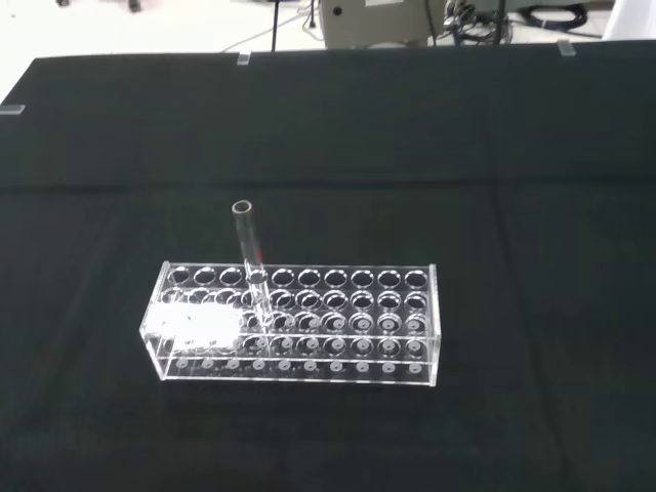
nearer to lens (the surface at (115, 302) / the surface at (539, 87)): surface at (115, 302)
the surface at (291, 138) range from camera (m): 0.840
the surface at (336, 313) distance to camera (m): 0.549
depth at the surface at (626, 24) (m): 1.655
